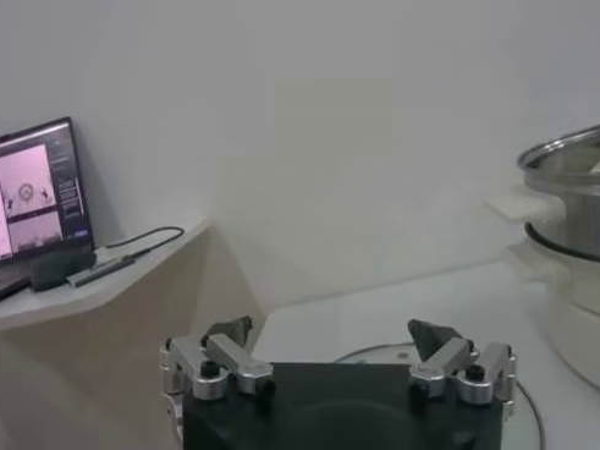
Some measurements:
(1) Checking: how far is pixel (x=275, y=256) from my camera right now?
(A) 36.8 centimeters
(B) 17.8 centimeters
(C) 75.7 centimeters
Solution: C
(2) distance from camera to pixel (x=548, y=358)?
(A) 88.9 centimeters
(B) 42.7 centimeters
(C) 185.2 centimeters
Solution: B
(3) Depth reading at pixel (x=56, y=104)?
(A) 75.8 centimeters
(B) 48.4 centimeters
(C) 185.9 centimeters
(D) 118.7 centimeters
Solution: A
(4) How far away does pixel (x=201, y=262) sit from the point where this was shot?
(A) 36.7 centimeters
(B) 17.1 centimeters
(C) 168.5 centimeters
(D) 78.6 centimeters
Solution: D
(5) How far from the camera would you say pixel (x=88, y=327) is?
(A) 86.2 centimeters
(B) 50.5 centimeters
Solution: A
(6) Which sits in front relative to the camera, pixel (x=135, y=314) or pixel (x=430, y=148)?
(A) pixel (x=430, y=148)
(B) pixel (x=135, y=314)
Solution: A
